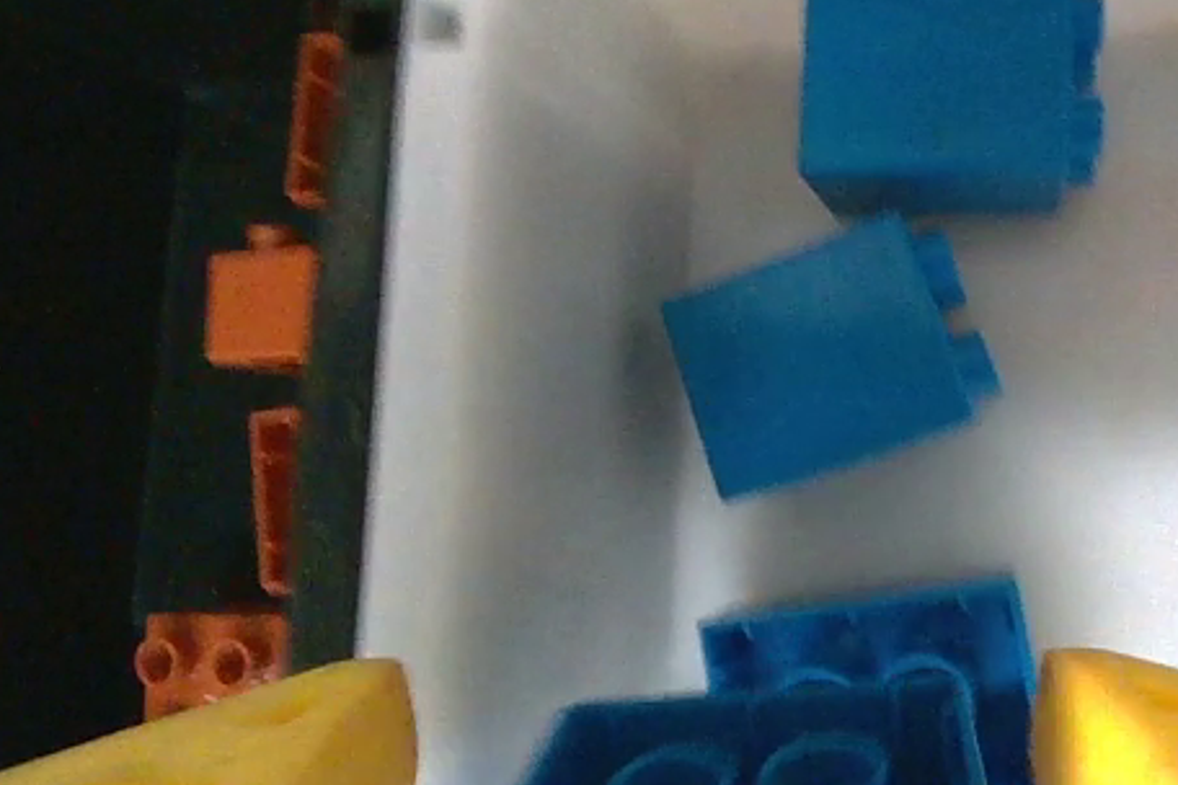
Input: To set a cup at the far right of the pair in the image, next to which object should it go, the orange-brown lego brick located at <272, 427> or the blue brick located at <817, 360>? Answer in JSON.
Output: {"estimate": "the blue brick"}
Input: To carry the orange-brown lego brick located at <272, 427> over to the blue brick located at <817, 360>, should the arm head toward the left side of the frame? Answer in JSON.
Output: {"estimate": "no"}
